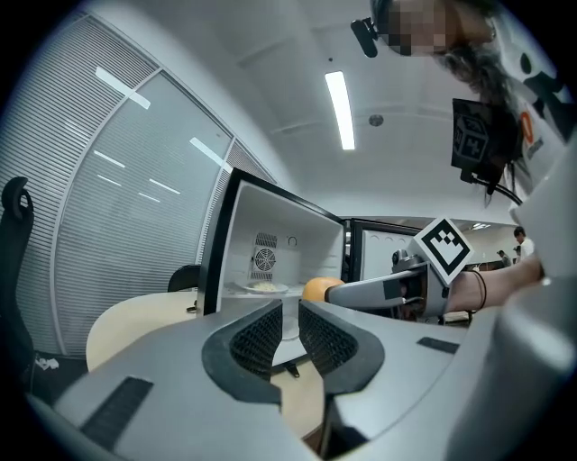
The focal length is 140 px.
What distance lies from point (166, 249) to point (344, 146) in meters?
2.562

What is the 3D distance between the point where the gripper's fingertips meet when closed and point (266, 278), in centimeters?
41.2

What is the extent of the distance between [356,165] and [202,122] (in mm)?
3025

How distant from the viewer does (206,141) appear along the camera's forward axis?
3.595ft

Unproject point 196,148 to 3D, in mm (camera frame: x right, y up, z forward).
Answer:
(-876, 787, 1021)

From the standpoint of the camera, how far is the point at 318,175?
3.178m

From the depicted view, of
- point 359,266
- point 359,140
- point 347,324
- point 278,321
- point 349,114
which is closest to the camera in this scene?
point 347,324

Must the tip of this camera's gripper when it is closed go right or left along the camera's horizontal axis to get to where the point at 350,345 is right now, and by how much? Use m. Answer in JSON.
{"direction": "right", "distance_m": 0.022}

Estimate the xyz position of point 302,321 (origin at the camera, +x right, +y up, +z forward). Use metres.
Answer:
(0.010, -0.074, 0.098)

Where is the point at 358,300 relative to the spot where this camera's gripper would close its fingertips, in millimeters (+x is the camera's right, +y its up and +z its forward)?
(62, -17, 12)

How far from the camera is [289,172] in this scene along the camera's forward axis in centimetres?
278.0

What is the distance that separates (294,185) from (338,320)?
3.111 m

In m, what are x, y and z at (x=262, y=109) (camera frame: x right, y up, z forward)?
(-0.454, 2.056, 1.815)

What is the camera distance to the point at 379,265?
40.8cm

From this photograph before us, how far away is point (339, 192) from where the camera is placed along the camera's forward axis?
2855mm

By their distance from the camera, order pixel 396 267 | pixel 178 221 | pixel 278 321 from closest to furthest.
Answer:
1. pixel 278 321
2. pixel 396 267
3. pixel 178 221

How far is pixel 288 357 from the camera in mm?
283

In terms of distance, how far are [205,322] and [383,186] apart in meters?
3.254

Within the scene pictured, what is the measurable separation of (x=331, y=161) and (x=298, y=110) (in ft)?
4.706

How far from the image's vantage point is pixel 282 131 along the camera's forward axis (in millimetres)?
2314

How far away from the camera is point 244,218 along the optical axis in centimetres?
45.2

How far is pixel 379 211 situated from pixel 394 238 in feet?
8.028

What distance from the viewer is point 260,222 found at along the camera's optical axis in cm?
48.7

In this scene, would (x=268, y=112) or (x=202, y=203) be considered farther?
(x=268, y=112)

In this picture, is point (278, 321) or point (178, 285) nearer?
point (278, 321)

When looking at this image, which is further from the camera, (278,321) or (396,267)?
(396,267)

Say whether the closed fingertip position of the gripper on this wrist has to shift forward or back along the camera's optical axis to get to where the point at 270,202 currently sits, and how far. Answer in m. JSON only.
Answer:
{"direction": "forward", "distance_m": 0.222}
